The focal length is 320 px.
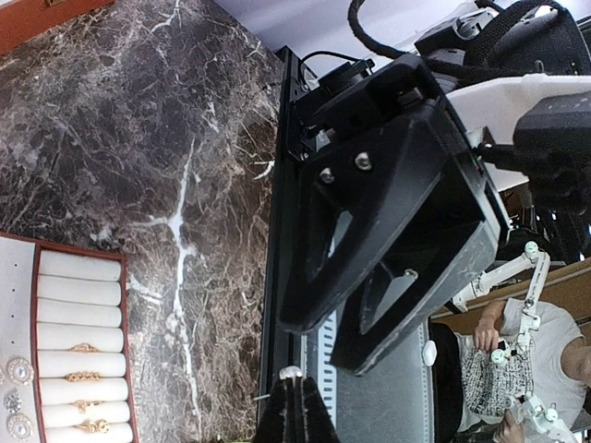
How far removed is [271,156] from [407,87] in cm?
30.8

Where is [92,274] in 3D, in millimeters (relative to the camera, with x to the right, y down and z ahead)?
(-123, 33, 173)

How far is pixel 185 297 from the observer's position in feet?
0.801

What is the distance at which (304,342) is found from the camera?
1.084ft

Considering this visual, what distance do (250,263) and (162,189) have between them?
114 millimetres

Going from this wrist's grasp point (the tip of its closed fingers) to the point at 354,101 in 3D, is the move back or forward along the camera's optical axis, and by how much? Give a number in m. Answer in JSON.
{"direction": "forward", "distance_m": 0.028}

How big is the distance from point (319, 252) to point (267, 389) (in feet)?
0.714

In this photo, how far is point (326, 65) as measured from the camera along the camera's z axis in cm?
64.3

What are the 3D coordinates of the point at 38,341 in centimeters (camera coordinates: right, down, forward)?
(-13.9, 6.6, 12.9)

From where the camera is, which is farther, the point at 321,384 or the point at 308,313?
the point at 321,384

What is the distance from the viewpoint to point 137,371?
190 millimetres

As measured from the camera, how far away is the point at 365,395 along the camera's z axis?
0.393 metres

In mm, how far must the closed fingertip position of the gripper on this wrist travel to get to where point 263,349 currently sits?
209

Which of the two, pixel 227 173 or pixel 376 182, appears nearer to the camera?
pixel 376 182

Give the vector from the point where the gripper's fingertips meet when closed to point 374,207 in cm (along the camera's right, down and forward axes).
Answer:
(2.4, -5.9, 0.1)

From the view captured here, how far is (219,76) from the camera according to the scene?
38.0 cm

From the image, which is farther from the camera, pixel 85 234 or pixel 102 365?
pixel 85 234

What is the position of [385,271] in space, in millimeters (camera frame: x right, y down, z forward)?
(47, 23, 146)

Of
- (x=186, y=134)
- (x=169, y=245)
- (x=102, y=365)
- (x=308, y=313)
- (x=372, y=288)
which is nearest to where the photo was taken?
(x=308, y=313)

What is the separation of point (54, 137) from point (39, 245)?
0.312ft

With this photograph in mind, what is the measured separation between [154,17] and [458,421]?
3.884 ft

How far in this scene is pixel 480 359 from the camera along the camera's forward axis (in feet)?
2.874

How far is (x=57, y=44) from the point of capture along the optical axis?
0.672ft

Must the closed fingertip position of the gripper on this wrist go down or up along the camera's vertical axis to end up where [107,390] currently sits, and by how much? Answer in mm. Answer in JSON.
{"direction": "down", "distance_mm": 46}

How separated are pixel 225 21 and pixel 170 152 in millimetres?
308

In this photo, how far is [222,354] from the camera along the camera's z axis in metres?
0.251

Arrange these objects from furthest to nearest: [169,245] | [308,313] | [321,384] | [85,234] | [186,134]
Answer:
[321,384] → [186,134] → [169,245] → [85,234] → [308,313]
